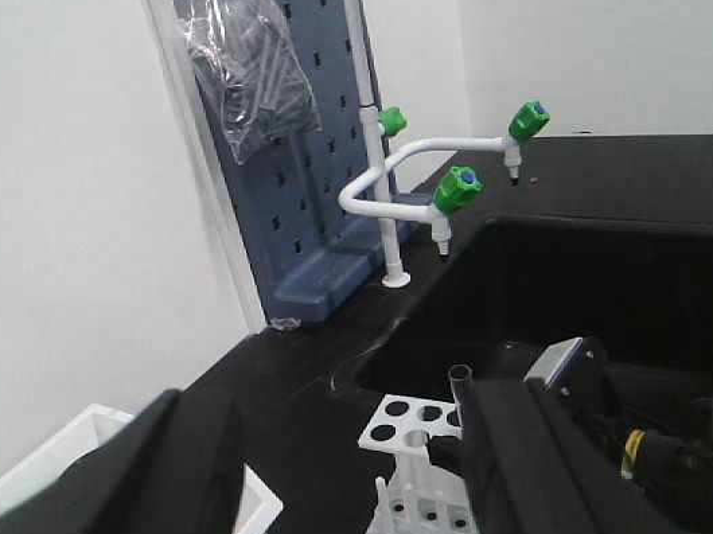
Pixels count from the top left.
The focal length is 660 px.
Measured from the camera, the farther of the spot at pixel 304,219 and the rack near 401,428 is the spot at pixel 304,219.
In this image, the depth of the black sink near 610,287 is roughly forty-two inches.
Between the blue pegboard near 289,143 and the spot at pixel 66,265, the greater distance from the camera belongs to the blue pegboard near 289,143.
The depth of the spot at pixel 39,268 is twenty-eight inches.
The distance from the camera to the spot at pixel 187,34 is thirty-one inches.
